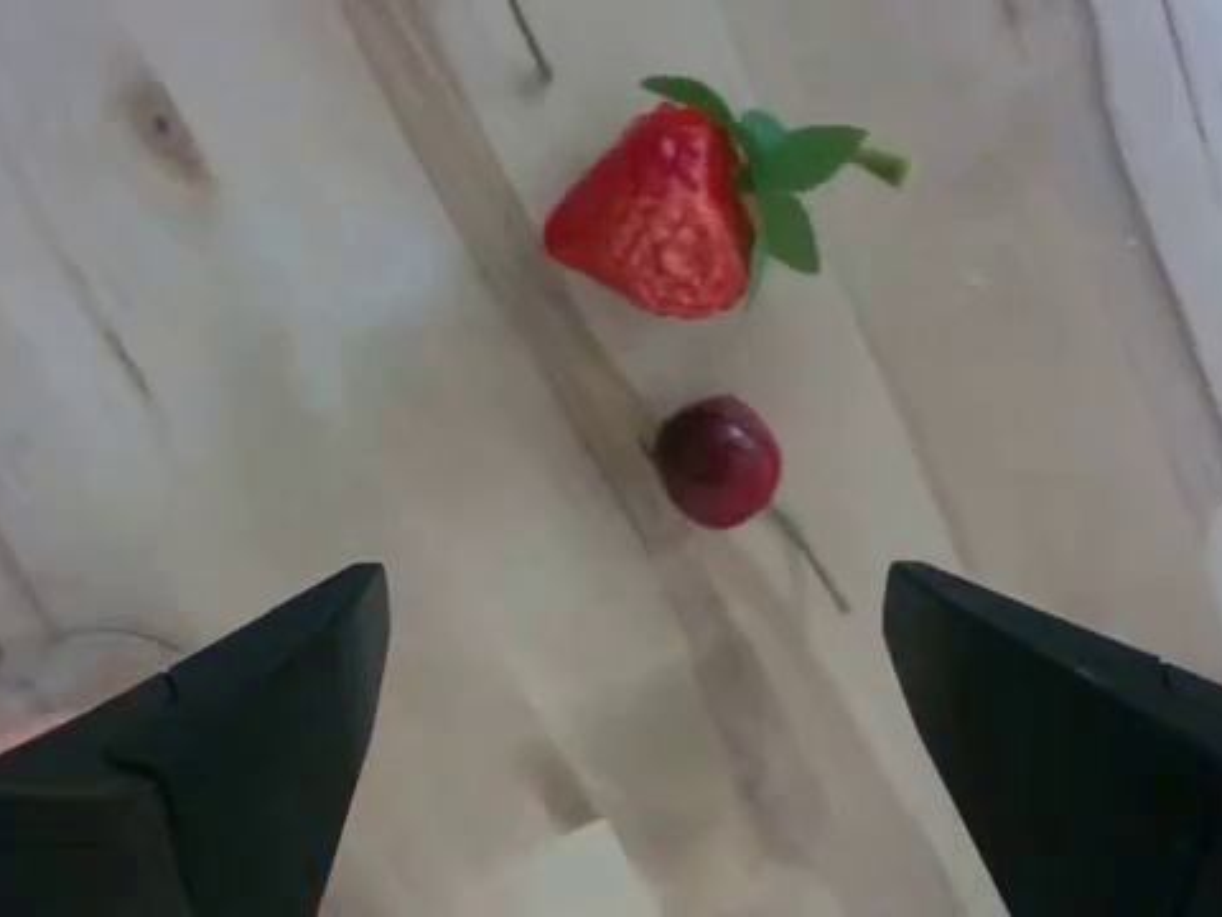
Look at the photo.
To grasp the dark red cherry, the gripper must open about 20 millimetres.
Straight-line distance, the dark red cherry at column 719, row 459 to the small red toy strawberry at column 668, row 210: 41 millimetres.
